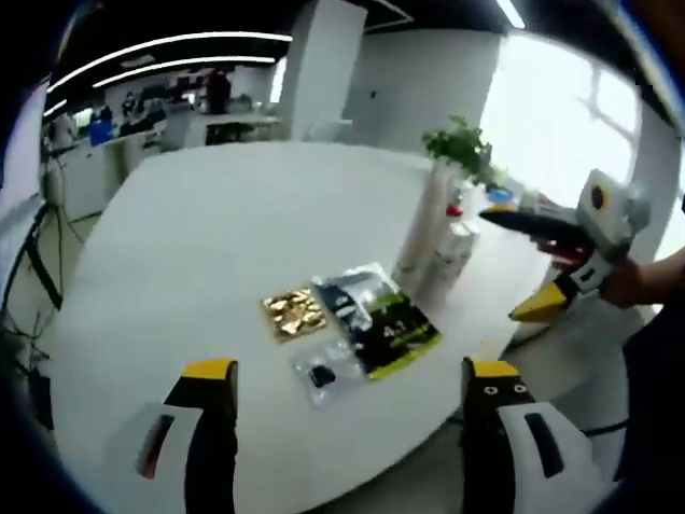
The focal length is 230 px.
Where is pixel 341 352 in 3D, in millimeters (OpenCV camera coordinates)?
(-1, 105, 237)

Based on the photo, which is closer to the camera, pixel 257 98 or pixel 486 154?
pixel 486 154

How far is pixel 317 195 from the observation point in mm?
549

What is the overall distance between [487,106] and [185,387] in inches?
114.46

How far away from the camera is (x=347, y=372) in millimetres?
219

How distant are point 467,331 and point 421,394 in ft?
0.448

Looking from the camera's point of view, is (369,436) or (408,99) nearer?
(369,436)

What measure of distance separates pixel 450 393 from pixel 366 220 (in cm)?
37.8

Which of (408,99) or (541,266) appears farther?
(408,99)

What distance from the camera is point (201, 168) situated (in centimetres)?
59.8

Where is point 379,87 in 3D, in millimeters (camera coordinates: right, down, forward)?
(542, -2540, 2725)

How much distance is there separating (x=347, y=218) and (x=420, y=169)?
0.831 m

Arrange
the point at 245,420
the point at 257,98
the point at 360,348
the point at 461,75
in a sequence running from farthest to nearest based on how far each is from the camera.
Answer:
the point at 257,98 → the point at 461,75 → the point at 360,348 → the point at 245,420

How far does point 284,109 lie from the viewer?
8.189 ft

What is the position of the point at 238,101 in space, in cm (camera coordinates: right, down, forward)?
(-172.7, -254.3, 284.6)

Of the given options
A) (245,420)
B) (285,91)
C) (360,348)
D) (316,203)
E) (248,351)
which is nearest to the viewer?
(245,420)

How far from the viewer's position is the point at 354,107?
3.203 metres

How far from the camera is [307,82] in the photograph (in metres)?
2.182

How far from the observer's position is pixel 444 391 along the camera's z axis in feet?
0.693

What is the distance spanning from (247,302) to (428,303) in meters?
0.253

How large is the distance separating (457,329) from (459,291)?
0.295ft

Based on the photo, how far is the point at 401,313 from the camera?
0.965ft

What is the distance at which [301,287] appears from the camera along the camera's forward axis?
30.4 centimetres
